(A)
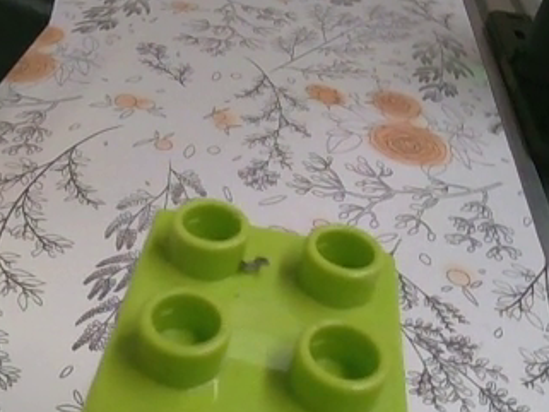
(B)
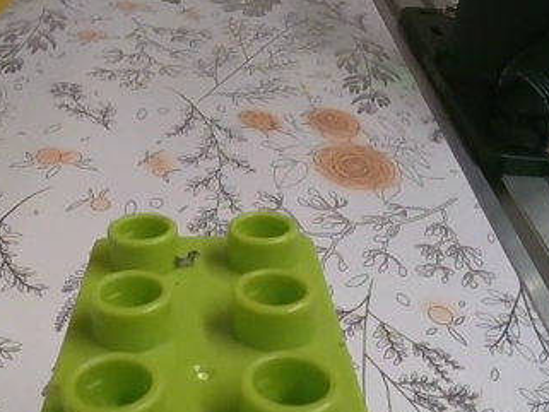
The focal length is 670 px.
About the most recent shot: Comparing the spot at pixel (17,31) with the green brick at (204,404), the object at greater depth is the spot at pixel (17,31).
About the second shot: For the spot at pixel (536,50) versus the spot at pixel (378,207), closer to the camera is the spot at pixel (378,207).
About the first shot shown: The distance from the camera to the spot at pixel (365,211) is 28.4 cm.
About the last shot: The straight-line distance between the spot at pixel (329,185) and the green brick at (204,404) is 23.6 cm.
